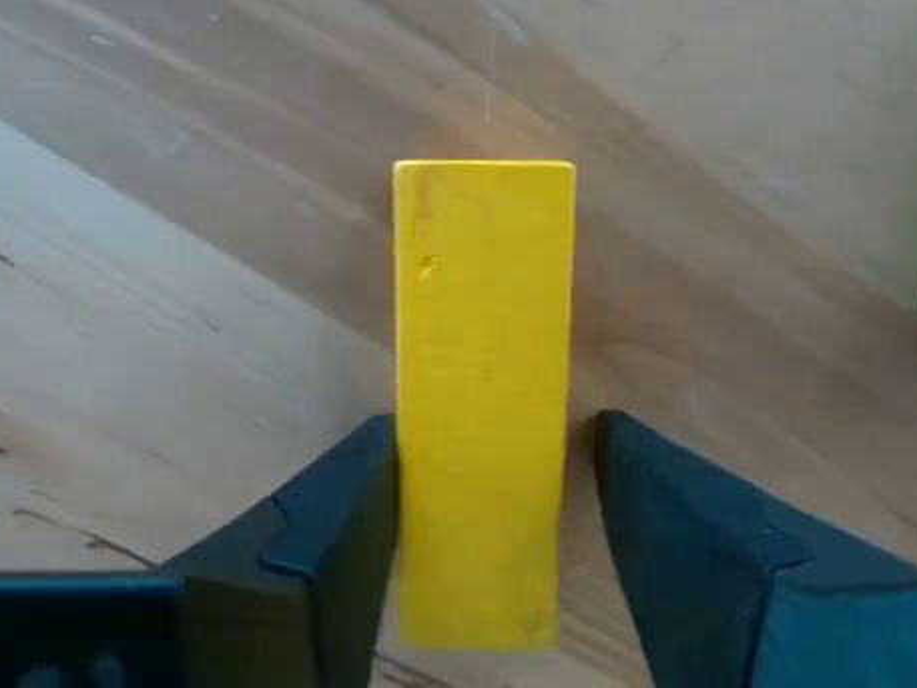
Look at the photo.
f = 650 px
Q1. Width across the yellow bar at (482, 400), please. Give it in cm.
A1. 2.4 centimetres

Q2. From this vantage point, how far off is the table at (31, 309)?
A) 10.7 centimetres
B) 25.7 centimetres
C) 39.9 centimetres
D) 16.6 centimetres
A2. A) 10.7 centimetres

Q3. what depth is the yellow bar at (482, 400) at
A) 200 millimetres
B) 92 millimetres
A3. B) 92 millimetres

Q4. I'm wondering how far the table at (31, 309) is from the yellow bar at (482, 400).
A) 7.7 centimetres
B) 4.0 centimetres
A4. A) 7.7 centimetres

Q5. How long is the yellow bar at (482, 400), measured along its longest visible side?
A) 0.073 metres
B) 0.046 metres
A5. A) 0.073 metres

